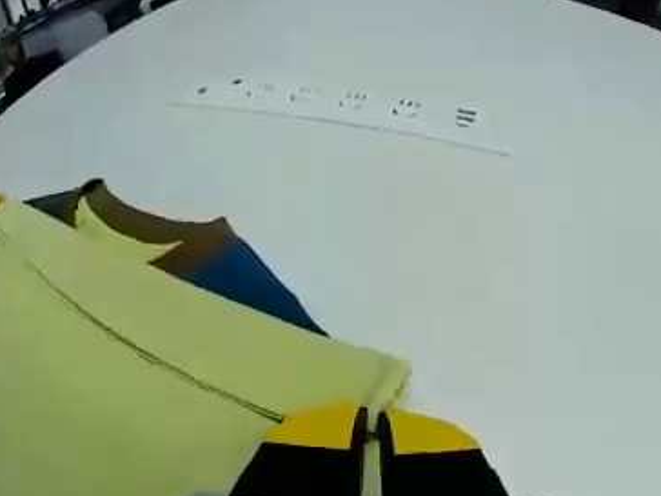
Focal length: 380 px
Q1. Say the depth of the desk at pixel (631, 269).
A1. 0.153 meters

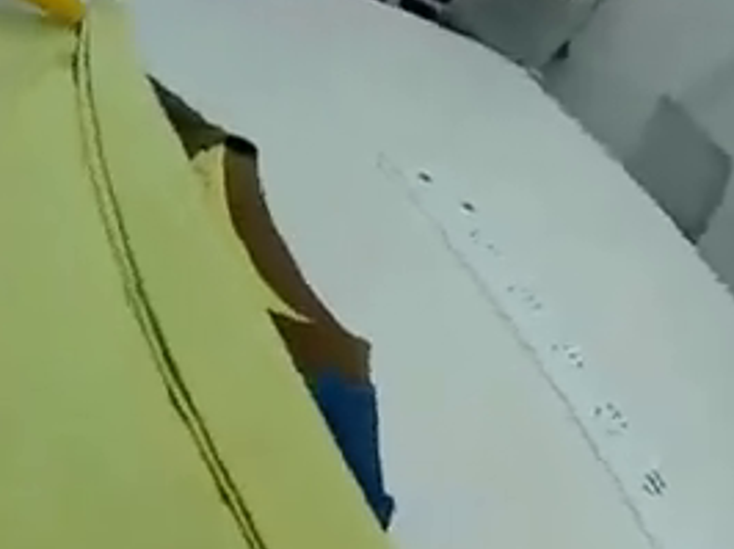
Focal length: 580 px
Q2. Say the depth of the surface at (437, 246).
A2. 0.314 meters

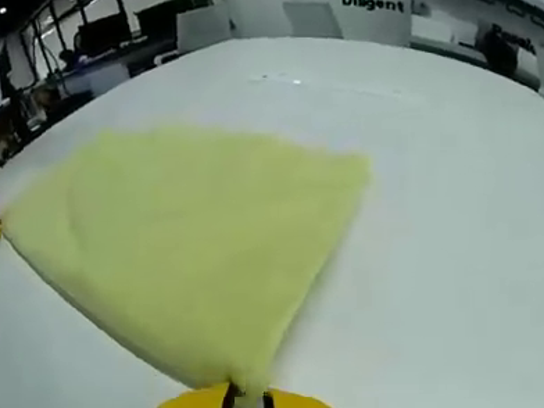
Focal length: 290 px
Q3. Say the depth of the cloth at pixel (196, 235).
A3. 0.187 meters

